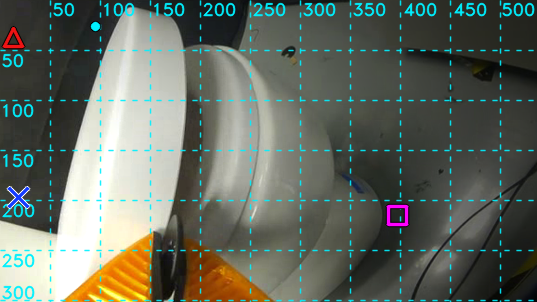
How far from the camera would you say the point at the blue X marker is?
Approx. 33.6 in
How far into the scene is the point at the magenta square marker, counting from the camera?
Approx. 21.7 in
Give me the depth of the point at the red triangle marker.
Approx. 25.6 in
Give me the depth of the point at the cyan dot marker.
Approx. 32.1 in
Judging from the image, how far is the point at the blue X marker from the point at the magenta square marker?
Approx. 49.0 in
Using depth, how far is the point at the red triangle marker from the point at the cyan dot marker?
Approx. 12.1 in
